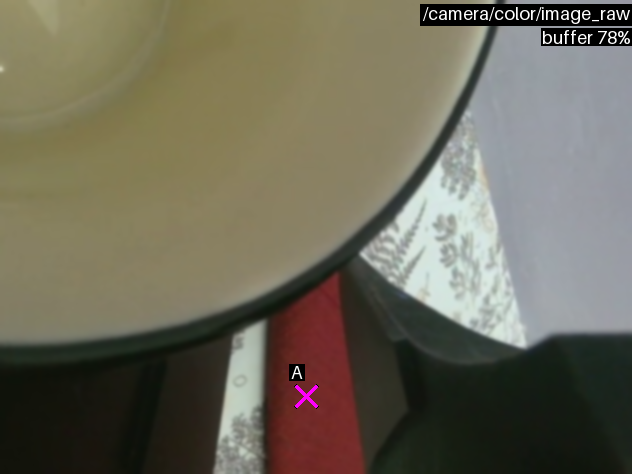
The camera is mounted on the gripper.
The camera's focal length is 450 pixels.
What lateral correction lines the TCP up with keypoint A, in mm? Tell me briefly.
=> Close to 8 mm right.
